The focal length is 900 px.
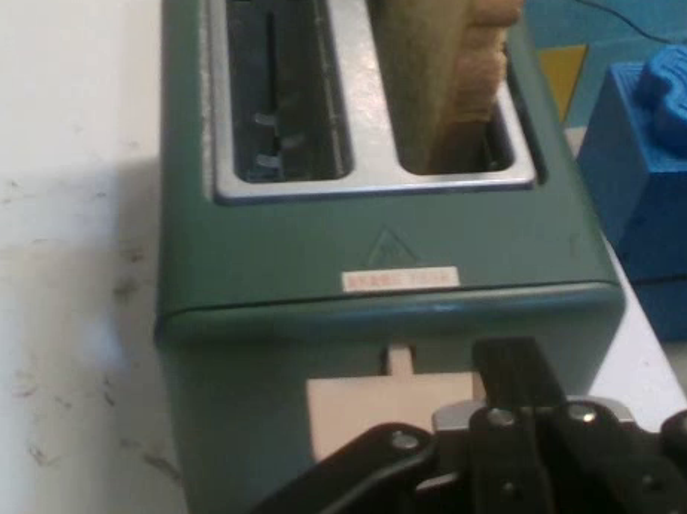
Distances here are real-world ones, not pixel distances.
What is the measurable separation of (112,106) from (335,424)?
13.35 inches

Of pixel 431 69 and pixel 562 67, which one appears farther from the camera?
pixel 562 67

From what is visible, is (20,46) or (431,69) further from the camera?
(20,46)

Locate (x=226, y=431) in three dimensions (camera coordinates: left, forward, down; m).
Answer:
(0.035, 0.271, 0.052)

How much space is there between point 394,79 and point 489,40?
0.081 meters

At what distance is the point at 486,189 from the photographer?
0.863 ft

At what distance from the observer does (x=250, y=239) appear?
0.804 feet

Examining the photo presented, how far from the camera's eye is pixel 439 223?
252 millimetres

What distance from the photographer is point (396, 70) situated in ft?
1.134

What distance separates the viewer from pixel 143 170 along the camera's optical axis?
1.588 ft

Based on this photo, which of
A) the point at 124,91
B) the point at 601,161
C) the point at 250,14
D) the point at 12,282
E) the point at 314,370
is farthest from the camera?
the point at 601,161

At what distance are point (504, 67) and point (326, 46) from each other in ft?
0.221

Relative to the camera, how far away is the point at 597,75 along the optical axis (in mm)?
1281

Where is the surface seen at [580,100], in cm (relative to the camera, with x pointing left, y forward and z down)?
(-34.7, 131.4, -23.0)

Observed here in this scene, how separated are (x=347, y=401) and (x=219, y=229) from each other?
2.32 inches

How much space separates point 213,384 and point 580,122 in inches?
46.98

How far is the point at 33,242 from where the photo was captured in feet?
1.479

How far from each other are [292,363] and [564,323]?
7.5 cm

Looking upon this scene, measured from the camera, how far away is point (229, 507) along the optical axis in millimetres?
318

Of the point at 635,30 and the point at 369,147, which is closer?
the point at 369,147

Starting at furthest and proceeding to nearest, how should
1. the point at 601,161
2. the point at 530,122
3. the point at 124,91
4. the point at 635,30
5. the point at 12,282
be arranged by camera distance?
the point at 635,30 > the point at 601,161 > the point at 124,91 > the point at 12,282 > the point at 530,122

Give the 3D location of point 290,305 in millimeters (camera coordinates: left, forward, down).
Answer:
(14, 234, 13)

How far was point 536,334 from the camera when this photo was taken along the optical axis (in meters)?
0.248
